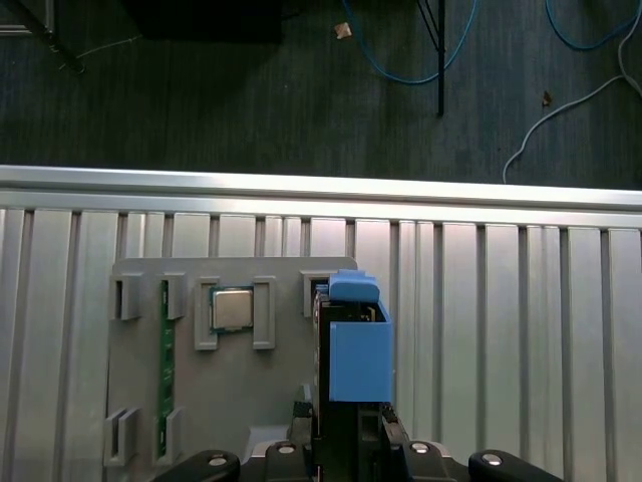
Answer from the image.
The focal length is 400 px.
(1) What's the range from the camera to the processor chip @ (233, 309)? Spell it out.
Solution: Thirty-two centimetres.
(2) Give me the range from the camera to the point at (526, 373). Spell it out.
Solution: Thirty-five centimetres.
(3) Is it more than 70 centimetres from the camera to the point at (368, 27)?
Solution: Yes.
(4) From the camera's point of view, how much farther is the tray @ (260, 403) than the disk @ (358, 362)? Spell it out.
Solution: Twenty centimetres.
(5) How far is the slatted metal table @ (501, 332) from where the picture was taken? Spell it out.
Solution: Thirty-five centimetres.
